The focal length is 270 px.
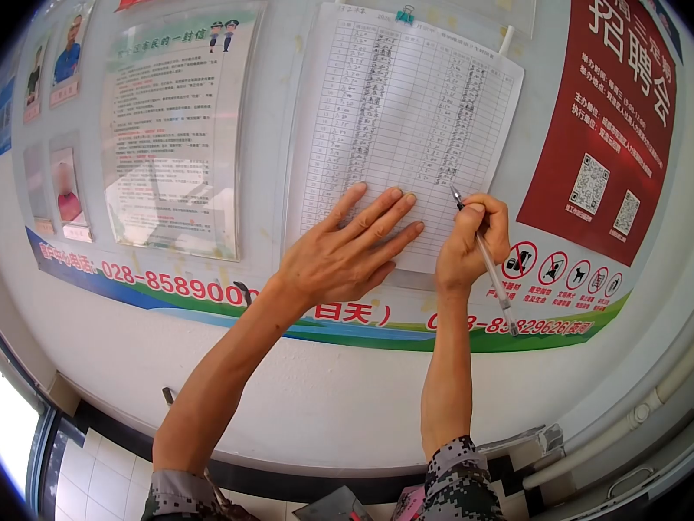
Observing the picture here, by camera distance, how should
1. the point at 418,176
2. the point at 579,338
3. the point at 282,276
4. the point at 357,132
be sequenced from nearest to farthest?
the point at 357,132
the point at 418,176
the point at 282,276
the point at 579,338

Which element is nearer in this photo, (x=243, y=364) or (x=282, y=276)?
(x=243, y=364)

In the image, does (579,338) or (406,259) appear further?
(579,338)

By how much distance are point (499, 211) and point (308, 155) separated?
0.618 feet

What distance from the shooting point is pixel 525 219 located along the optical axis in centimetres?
28.3

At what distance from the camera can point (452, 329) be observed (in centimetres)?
28.7

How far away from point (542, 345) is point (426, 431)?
1.106 ft

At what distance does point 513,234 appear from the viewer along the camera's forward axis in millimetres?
300

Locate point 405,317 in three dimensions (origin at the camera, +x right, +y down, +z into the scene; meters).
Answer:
(0.084, 0.082, 0.372)

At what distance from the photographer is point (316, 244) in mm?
269

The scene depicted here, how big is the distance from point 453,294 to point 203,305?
34.5cm

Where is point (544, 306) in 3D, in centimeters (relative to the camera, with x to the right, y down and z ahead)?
(34.7, 8.0, 37.1)

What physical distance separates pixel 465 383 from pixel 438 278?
0.152m

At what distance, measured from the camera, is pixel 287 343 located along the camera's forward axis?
0.416 m

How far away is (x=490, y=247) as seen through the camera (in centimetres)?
22.4

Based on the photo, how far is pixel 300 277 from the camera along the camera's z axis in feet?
0.938

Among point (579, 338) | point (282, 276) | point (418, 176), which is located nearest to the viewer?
point (418, 176)

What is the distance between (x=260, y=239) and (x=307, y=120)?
0.146 metres

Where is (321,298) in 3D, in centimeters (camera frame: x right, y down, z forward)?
(-2.9, 4.3, 29.7)

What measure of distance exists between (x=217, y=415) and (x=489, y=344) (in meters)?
0.443

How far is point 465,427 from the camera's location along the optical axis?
0.950 feet

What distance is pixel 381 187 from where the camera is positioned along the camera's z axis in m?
0.260

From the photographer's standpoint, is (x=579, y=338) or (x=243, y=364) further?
(x=579, y=338)
